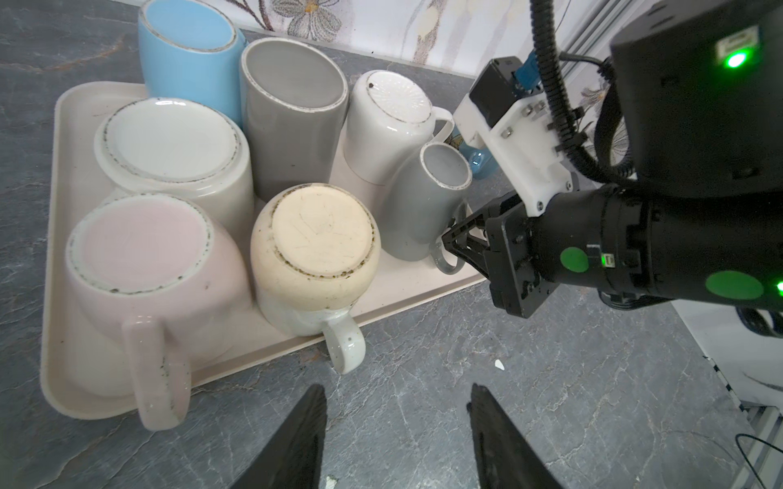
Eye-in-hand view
If the photo were rotated 180 degrees, would the white mug at (x=392, y=114) be to the right or left of the light blue mug at (x=191, y=43)? Format: JSON -> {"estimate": "left"}
After exchanging the two side halves of this picture, would the right half contain the part of the tray at (x=85, y=377)? Format: JSON -> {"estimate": "yes"}
